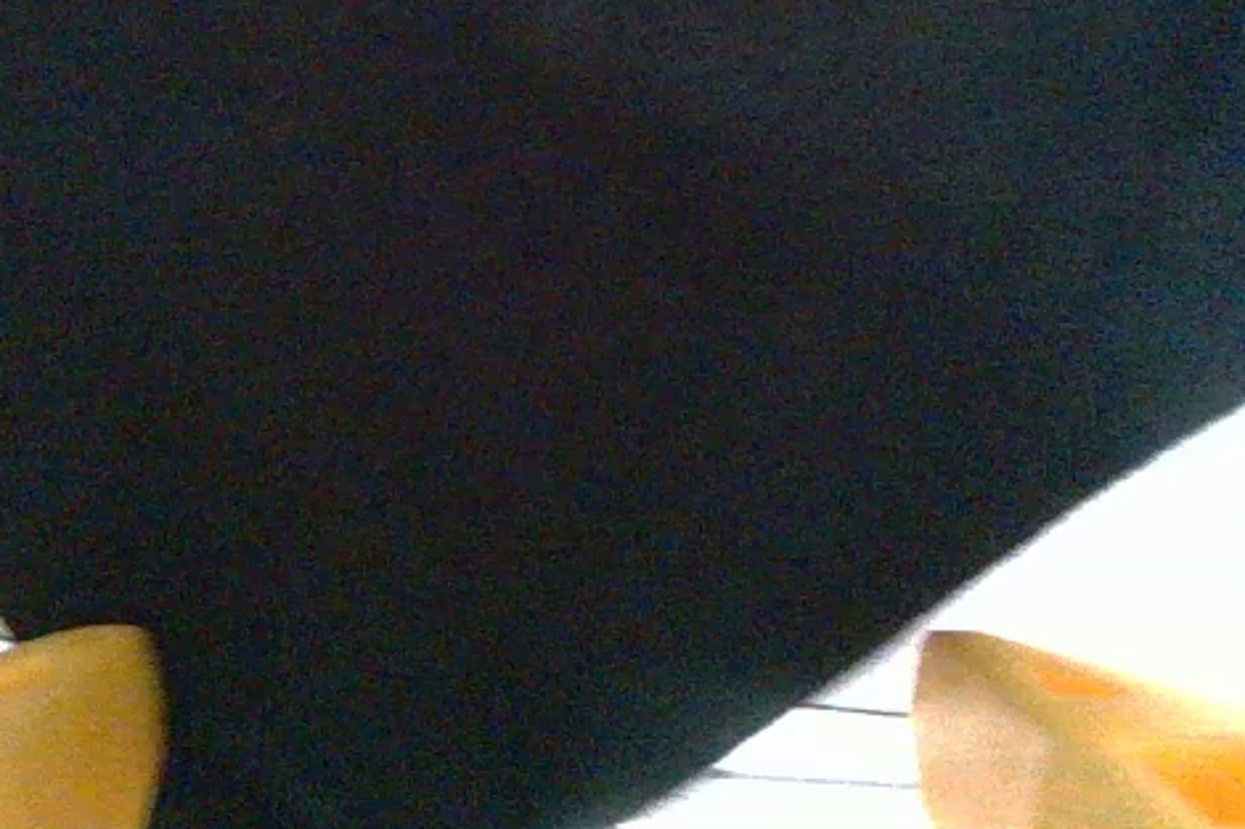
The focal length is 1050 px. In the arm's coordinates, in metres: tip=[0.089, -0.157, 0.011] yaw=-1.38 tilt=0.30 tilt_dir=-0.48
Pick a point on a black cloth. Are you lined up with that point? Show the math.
Black cloth: at (480, 197)
Going straight down, the gripper lands at: (507, 614)
Offset right in the picture ≈ -0.002 m
Offset up in the picture ≈ 0.042 m
Picture right, in the arm's axes = (cos(yaw), sin(yaw)) = (cos(-1.38), sin(-1.38)) = (0.190, -0.982)
Picture up, in the arm's axes = (-sin(yaw), cos(yaw)) = (0.982, 0.190)
Move = offset right × picture right + offset up × picture up = -0.002 × (0.190, -0.982) + 0.042 × (0.982, 0.190) = (0.041, 0.010) m
Goal = tip + move = (0.089, -0.157) + (0.041, 0.010) = (0.130, -0.147) m
Distance to move = √(0.041² + 0.010²) = 0.042 m
Lined up (within 0.02 m)? 0.042 ≥ 0.02, so no
